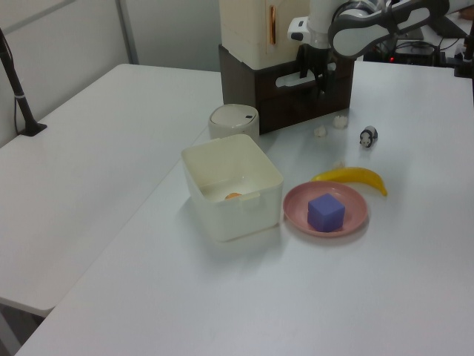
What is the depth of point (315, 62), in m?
1.20
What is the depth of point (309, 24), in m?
1.12
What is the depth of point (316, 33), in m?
1.12
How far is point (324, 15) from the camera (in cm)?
107.5
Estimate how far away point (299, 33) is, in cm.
114.6
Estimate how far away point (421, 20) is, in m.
0.92
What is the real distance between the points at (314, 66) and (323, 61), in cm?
3.7
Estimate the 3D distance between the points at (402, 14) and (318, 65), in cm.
31.8
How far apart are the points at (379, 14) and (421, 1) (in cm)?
8.6
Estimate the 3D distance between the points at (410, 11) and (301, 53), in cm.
40.2
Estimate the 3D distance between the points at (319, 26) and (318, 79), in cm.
17.0
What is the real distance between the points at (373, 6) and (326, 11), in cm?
10.8
